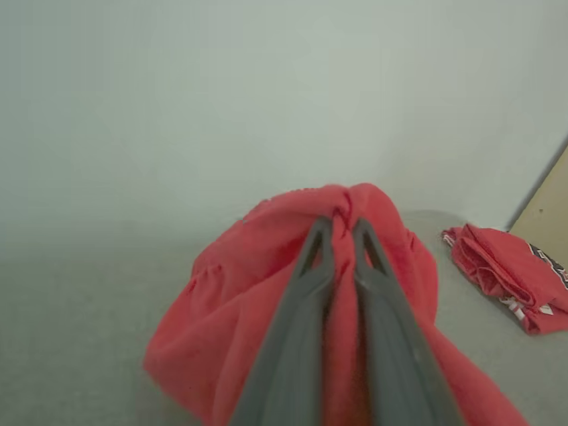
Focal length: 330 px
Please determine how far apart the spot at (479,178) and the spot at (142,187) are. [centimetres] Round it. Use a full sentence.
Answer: The spot at (479,178) and the spot at (142,187) are 76 cm apart.
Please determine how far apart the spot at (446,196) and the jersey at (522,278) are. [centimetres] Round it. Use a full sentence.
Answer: The spot at (446,196) and the jersey at (522,278) are 45 cm apart.
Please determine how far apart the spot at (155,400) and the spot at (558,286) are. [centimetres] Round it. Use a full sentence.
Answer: The spot at (155,400) and the spot at (558,286) are 45 cm apart.
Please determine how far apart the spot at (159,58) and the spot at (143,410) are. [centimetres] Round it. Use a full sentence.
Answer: The spot at (159,58) and the spot at (143,410) are 33 cm apart.
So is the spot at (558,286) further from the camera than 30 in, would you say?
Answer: No
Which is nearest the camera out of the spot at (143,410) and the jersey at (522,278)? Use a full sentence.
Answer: Between the spot at (143,410) and the jersey at (522,278), the one more in the foreground is the spot at (143,410).
